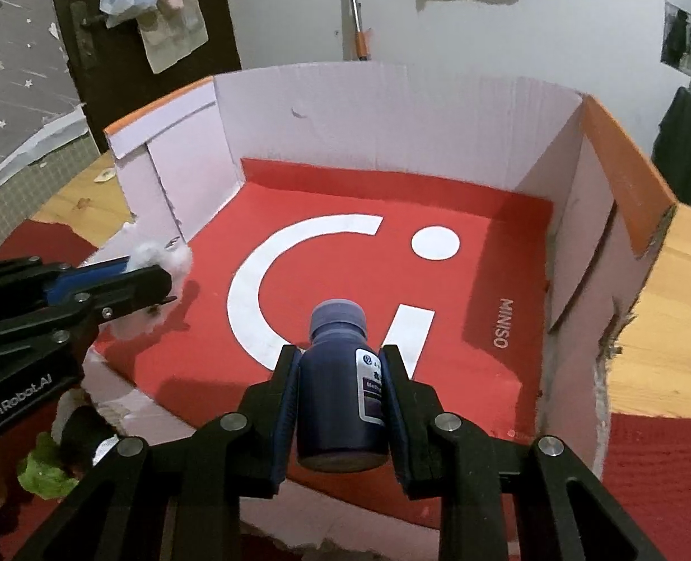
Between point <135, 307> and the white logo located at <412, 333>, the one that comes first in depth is point <135, 307>.
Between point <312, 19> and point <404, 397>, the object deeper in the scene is point <312, 19>.
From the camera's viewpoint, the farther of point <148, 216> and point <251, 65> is point <251, 65>.
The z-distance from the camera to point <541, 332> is 6.6 inches.
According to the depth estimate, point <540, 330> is 6.6 inches from the camera.
